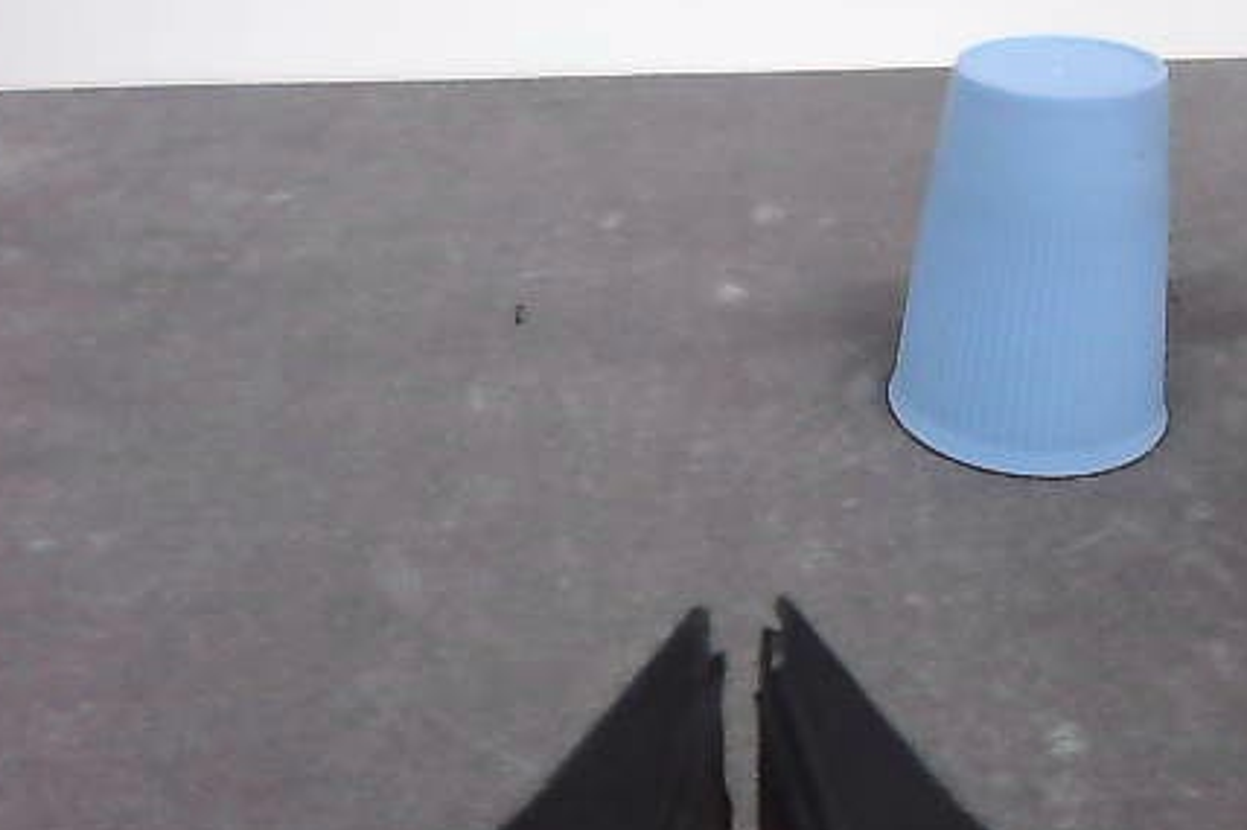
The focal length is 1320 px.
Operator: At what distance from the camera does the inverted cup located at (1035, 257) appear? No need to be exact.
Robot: The camera is 14 in from the inverted cup located at (1035, 257).
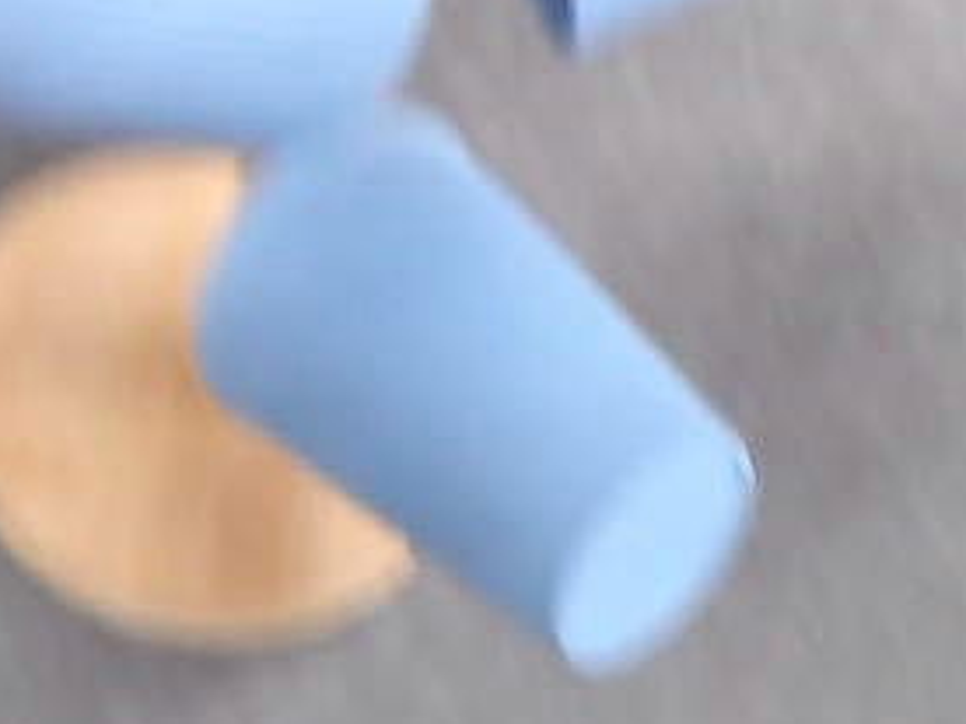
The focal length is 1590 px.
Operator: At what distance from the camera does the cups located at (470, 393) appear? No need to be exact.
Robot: The camera is 12 in from the cups located at (470, 393).
